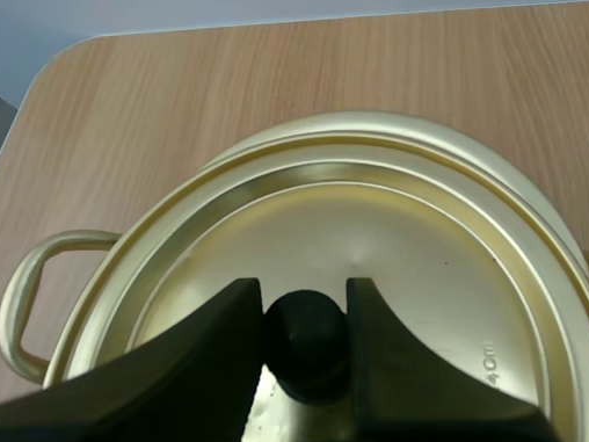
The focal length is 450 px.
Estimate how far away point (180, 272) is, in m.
0.161
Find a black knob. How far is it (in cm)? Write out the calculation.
Position in the image: (307, 347)
Opposite edges: (307, 290), (307, 404)
Apparent size = 404 - 290 = 114 px
True size ≈ 3.1 cm
Distance = focal length · true size / apparent size = 450 · 3.1 / 114 = 12.2 cm
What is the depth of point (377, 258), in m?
0.148
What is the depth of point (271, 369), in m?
0.119
